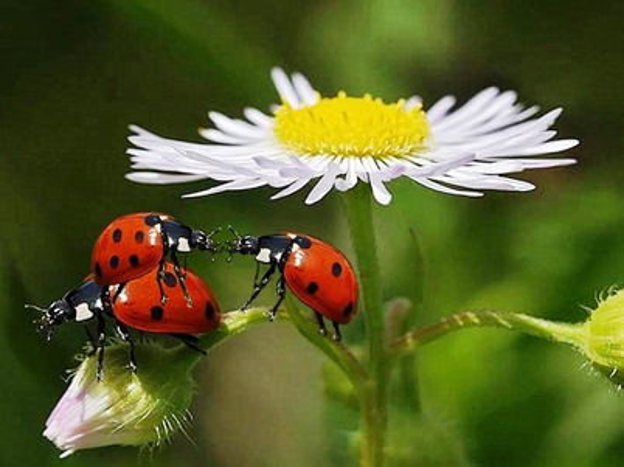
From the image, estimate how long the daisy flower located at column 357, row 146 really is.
Around 2.2 centimeters

